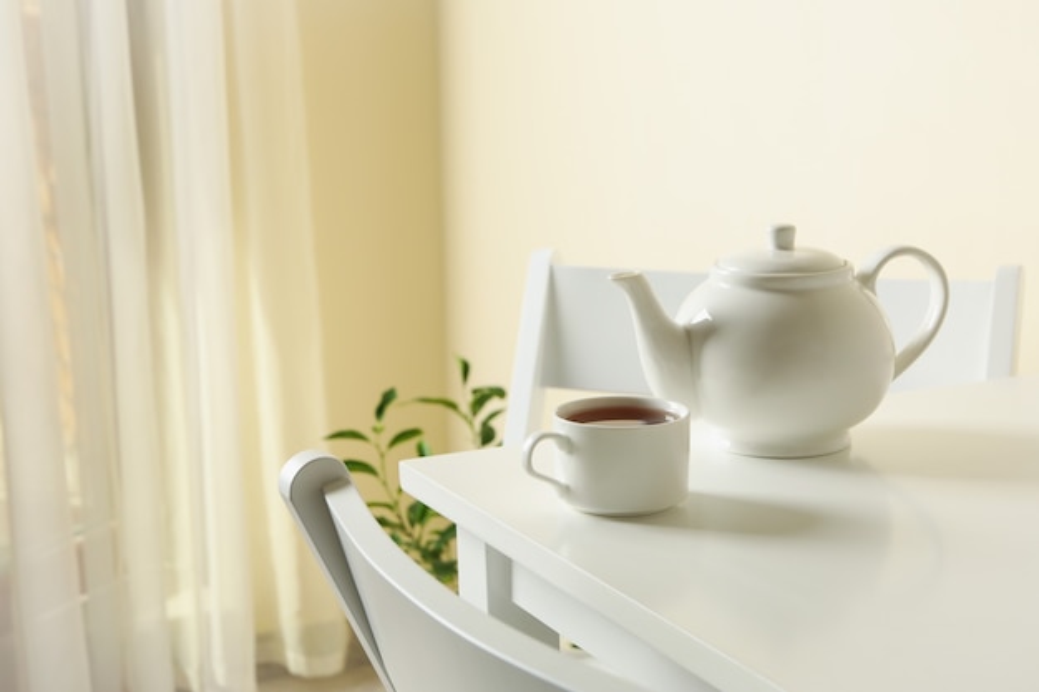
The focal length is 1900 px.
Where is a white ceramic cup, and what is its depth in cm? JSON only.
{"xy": [616, 455], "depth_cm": 113.3}
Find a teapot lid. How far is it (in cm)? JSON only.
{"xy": [782, 258], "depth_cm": 123.3}
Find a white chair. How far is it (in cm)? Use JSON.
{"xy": [608, 344], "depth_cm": 180.5}
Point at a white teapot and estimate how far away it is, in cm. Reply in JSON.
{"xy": [780, 346], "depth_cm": 120.4}
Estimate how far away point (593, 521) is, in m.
1.141
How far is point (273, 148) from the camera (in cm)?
255.4
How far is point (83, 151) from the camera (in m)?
2.301
